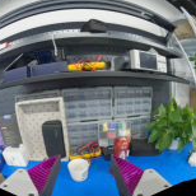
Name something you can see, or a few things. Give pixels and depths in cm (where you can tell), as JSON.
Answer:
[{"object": "white box", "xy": [38, 126], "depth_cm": 54.8}, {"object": "blue table", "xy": [84, 195], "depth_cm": 30.4}, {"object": "small white cup", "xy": [79, 168]}, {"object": "green potted plant", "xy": [178, 126], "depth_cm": 48.3}, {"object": "shelf", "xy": [82, 73], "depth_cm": 44.8}]

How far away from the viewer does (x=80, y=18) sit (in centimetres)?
64.1

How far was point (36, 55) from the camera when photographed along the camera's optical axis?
55.2 centimetres

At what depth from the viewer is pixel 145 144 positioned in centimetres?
56.9

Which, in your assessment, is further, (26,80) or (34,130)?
(34,130)

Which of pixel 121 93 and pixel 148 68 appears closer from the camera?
pixel 148 68

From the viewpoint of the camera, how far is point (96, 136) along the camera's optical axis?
0.647 meters

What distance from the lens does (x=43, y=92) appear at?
21.43 inches

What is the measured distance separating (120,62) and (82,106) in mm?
313

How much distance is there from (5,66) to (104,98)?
0.787 m

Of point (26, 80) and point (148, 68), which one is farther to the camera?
point (148, 68)

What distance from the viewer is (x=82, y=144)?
25.10 inches

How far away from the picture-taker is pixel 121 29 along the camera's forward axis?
0.732 metres

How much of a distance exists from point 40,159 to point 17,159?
143mm

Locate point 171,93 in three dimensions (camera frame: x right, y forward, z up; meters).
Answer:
(0.707, 0.894, 0.068)

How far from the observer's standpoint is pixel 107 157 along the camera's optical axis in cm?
53.0

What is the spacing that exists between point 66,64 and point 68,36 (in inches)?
6.32

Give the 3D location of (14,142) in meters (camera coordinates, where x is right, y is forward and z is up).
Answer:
(-0.498, 0.489, -0.251)
